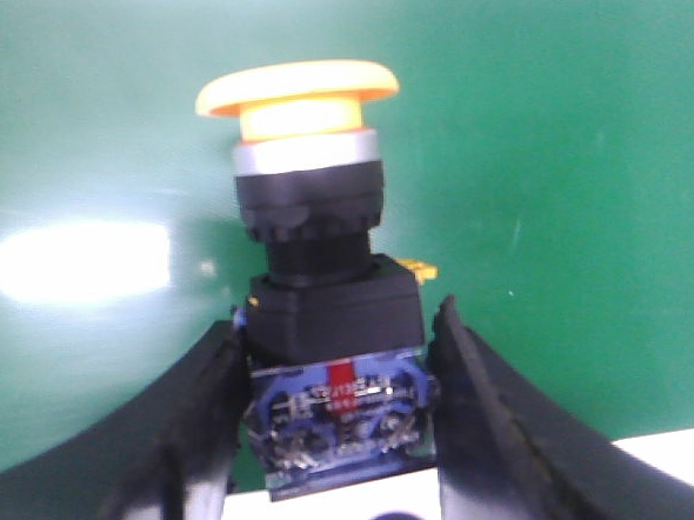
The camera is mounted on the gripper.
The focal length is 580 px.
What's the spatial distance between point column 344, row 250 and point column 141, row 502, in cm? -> 5.4 centimeters
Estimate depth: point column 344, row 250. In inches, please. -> 4.2 inches
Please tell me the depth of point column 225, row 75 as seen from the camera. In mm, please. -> 167 millimeters
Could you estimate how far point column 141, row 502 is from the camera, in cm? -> 6.7 centimeters
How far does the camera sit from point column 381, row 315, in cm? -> 10.8 centimeters
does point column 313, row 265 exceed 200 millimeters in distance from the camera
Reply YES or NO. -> NO
